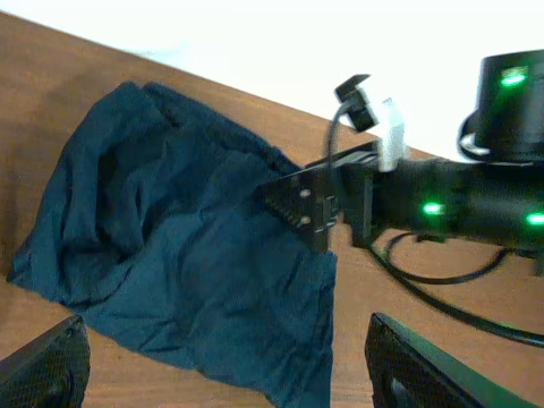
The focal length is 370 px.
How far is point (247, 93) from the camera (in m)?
0.540
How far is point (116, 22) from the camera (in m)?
0.444
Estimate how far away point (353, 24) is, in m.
0.446
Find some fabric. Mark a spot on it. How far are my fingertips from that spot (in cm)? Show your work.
Where the fingertips would meet: at (226, 334), depth ≈ 9.5 cm
Fabric: at (156, 249), depth ≈ 30.7 cm
Ahead = object depth - fingertip depth = 30.7 - 9.5 = 21.2 cm
Right of the fingertips ≈ -6.0 cm
Down from the fingertips ≈ 0.4 cm
Total distance = √(ahead² + right² + down²) = √(21.2² + (-6.0)² + 0.4²) = 22.0 cm
